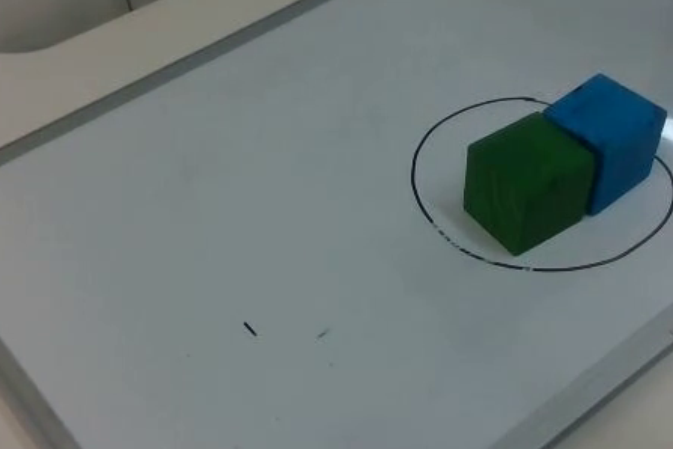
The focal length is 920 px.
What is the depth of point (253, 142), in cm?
60.8
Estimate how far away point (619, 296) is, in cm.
50.1
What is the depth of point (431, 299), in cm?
50.8
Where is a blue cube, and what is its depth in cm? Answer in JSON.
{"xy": [621, 124], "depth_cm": 51.2}
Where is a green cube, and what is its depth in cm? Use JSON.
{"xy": [530, 175], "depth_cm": 49.3}
